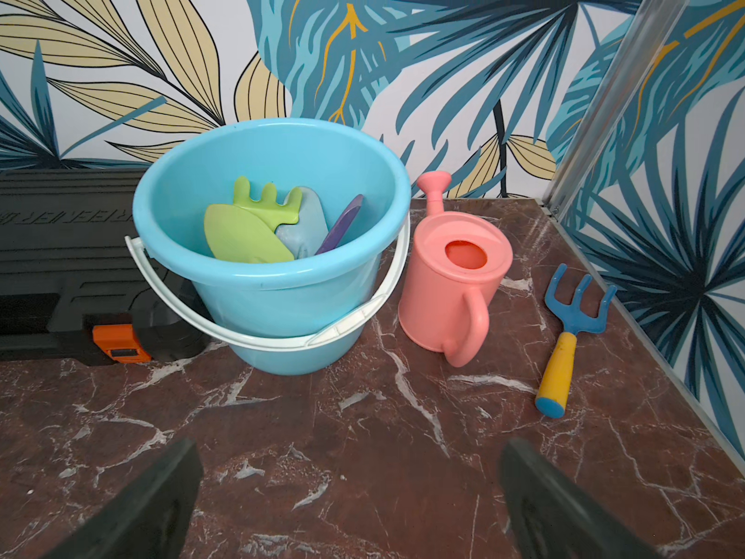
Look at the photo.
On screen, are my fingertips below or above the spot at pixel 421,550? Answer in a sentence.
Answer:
The fingertips appear above the spot at pixel 421,550 in the image.
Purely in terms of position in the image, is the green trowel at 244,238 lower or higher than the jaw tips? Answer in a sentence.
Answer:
In the image, the green trowel at 244,238 appears higher than the jaw tips.
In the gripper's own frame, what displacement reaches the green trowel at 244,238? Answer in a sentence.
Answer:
Using the gripper's own axes, the move from the fingertips to the green trowel at 244,238 is 0.109 m to the left, 0.023 m down and 0.237 m forward.
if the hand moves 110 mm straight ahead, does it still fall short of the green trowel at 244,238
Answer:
Yes
